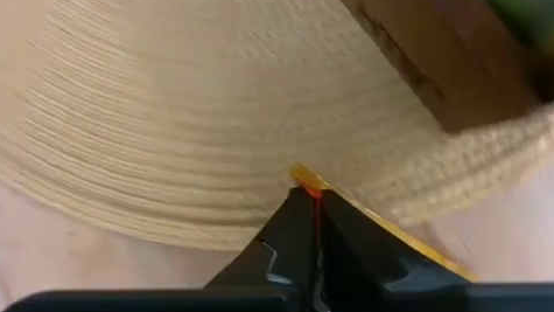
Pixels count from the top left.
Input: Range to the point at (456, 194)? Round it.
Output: roughly 5 inches
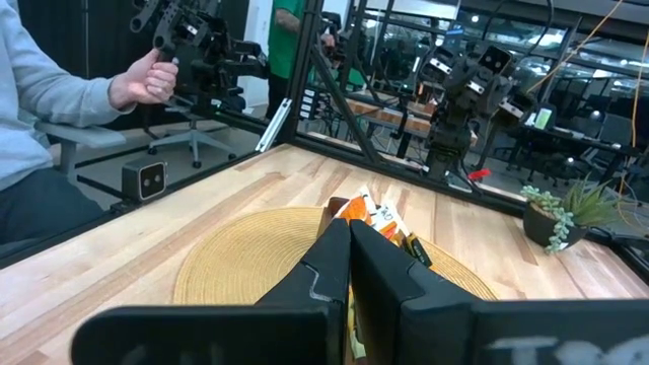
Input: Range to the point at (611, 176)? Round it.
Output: roughly 135 inches
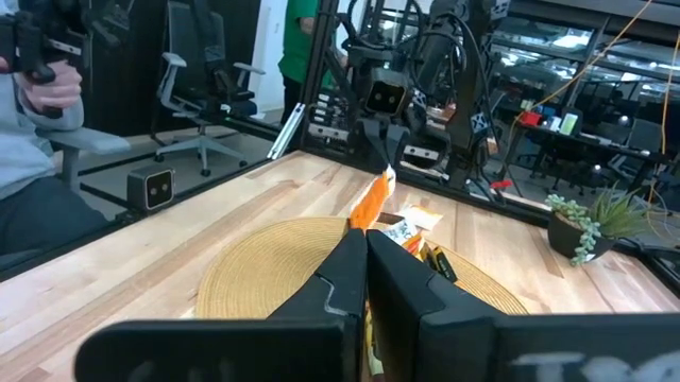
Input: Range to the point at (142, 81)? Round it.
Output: roughly 108 inches
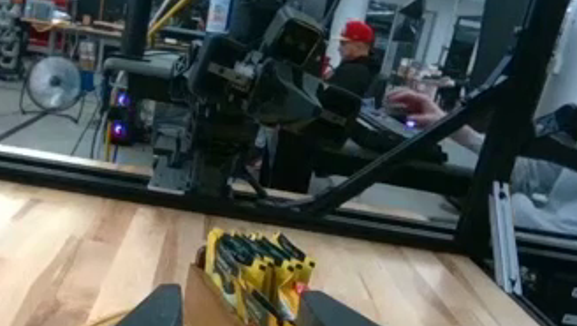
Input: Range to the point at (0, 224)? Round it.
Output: roughly 18 inches
